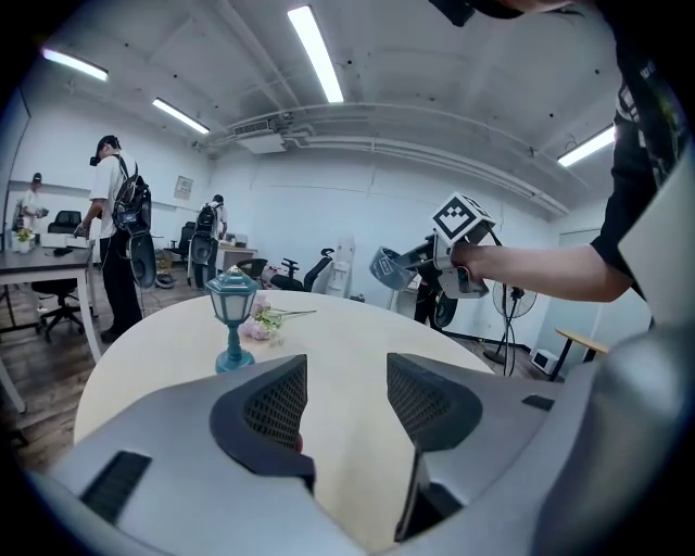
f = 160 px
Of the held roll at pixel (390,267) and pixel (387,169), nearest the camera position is the held roll at pixel (390,267).
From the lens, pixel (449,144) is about 214 centimetres away.
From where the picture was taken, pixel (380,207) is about 274 centimetres away.
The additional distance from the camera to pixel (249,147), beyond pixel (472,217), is 245 centimetres.
